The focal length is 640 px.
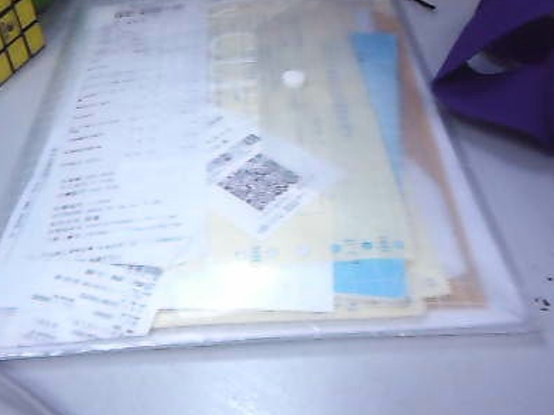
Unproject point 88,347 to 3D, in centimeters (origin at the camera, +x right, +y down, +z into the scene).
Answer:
(-7.1, 5.3, 23.9)

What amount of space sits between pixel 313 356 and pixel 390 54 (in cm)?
20.3

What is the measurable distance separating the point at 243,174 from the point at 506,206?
116 millimetres

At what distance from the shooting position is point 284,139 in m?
0.32

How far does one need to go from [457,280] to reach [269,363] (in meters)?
0.08

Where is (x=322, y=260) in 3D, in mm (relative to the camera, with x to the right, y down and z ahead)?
(18, 21, 260)

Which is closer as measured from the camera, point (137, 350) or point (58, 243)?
point (137, 350)

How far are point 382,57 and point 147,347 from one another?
219 millimetres

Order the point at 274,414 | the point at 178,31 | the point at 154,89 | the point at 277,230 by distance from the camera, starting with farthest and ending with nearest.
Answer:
the point at 178,31, the point at 154,89, the point at 277,230, the point at 274,414

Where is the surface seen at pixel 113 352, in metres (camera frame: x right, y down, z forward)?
(-0.061, 0.055, 0.239)

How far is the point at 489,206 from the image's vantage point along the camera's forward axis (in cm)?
29.0

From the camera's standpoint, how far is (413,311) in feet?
0.80

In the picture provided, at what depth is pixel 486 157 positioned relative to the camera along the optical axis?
314 millimetres

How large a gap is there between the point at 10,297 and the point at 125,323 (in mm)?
53

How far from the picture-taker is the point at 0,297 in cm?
25.8

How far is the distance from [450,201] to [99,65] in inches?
8.82

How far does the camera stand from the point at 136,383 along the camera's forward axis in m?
0.23

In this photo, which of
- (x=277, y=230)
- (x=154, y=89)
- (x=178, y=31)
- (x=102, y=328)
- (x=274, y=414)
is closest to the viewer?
(x=274, y=414)

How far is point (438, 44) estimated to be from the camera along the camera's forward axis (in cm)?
39.4

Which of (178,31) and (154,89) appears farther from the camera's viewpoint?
(178,31)

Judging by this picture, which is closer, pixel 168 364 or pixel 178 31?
pixel 168 364

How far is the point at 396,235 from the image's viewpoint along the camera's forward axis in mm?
269

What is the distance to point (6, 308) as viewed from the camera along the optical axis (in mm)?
253
